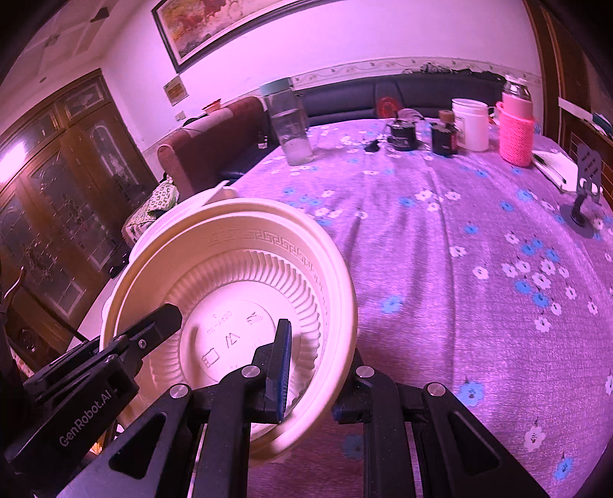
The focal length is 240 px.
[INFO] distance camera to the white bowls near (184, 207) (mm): 293
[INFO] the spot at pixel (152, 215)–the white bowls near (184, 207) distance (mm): 1841
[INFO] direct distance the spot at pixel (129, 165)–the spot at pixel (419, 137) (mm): 3439
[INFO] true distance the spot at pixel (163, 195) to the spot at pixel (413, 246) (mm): 1958
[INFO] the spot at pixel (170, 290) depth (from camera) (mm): 147
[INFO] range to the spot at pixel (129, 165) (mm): 2372
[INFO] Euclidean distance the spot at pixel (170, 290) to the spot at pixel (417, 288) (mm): 216
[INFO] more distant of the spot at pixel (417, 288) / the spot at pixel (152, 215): spot at pixel (152, 215)
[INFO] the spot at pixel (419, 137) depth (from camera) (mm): 458
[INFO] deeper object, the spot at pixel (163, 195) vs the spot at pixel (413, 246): spot at pixel (163, 195)
